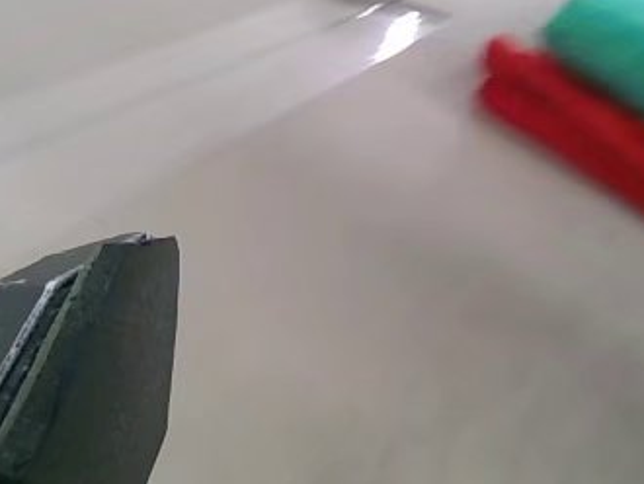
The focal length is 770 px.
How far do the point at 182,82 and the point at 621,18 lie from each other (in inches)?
7.46

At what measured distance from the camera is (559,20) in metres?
0.33

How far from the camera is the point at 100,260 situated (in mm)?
77

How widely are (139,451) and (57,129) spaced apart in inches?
7.39

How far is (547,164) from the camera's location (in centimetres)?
32.3

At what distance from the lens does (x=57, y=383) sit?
6.5cm

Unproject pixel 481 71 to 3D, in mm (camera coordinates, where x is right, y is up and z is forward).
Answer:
(80, 86, 379)

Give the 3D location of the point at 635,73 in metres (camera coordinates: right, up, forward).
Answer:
(0.132, 0.071, 0.313)

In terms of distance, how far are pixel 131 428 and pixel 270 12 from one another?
31.6cm

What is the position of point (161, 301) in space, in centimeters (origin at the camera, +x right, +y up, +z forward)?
(-1.9, -0.7, 9.4)

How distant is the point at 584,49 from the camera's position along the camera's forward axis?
1.050ft

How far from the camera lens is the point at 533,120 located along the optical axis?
1.050 feet

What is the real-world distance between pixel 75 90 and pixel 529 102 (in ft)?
0.60

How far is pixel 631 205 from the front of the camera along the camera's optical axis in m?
0.31

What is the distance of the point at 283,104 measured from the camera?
30.1 cm

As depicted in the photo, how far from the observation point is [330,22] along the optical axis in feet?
1.24
